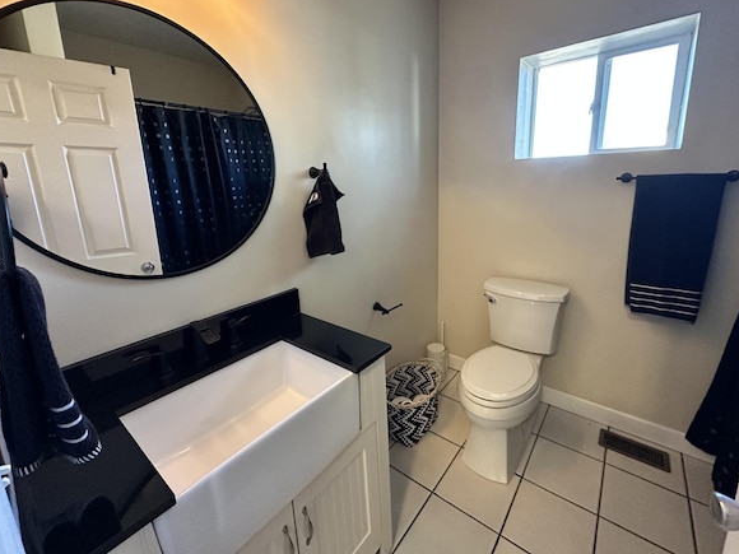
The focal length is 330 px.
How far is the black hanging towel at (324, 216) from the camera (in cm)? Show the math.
Edges: (324, 163), (325, 255)
True span ≈ 38.1 cm
Span in pixels = sqrt((325 - 324)^2 + (255 - 163)^2) = 92 px
Distance from the camera = focal length * true span / span in pixels = 330 * 38.1 / 92 = 136.7 cm
